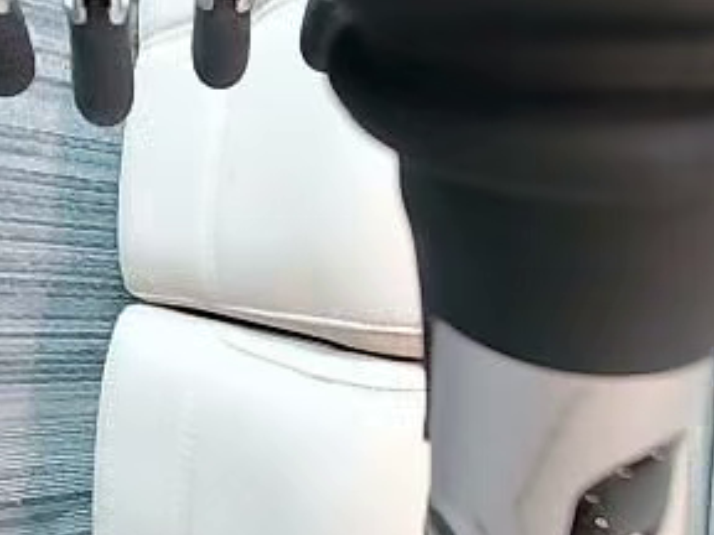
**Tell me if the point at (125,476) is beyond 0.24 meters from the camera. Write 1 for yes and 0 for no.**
1

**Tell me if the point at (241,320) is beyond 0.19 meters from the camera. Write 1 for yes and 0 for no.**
1

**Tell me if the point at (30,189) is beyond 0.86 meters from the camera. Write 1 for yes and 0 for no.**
0

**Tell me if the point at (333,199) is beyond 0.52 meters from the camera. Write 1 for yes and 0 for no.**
0

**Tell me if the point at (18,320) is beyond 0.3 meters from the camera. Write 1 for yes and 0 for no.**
1

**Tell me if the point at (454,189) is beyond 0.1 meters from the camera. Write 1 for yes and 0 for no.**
0

